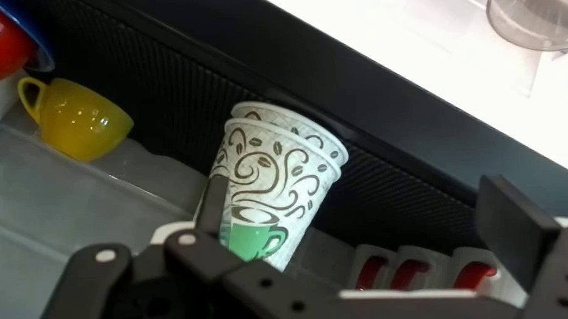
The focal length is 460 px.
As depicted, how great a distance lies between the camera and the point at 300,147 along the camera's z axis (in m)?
0.283

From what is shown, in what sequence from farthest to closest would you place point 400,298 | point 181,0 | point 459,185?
point 459,185 > point 181,0 > point 400,298

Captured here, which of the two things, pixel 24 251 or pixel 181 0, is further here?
pixel 24 251

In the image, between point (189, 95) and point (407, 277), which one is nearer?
point (189, 95)

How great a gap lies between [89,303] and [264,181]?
191 millimetres

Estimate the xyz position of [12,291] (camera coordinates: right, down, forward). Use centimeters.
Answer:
(-29.7, 14.4, 50.1)

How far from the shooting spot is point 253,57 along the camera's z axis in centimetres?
26.4

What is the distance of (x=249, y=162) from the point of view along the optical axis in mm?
282

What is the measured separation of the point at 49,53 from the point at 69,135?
14.8 centimetres

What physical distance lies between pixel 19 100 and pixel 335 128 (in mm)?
428

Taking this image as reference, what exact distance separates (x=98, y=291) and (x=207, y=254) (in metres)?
0.025

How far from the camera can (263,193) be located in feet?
0.919

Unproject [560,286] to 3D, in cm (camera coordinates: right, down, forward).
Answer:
(5.3, 2.4, 9.2)

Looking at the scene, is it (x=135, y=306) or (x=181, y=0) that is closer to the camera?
(x=135, y=306)

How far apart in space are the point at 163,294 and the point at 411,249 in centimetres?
39.8

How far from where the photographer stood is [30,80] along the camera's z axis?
45.4cm

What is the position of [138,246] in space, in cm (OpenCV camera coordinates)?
(-17.2, 10.2, 54.2)

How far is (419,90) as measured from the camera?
11.42 inches

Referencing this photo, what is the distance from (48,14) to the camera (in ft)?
1.008

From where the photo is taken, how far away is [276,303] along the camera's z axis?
8.6 centimetres

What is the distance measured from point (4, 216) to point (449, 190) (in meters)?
0.473

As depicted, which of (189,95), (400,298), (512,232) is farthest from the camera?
(189,95)

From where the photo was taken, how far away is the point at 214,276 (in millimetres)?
95
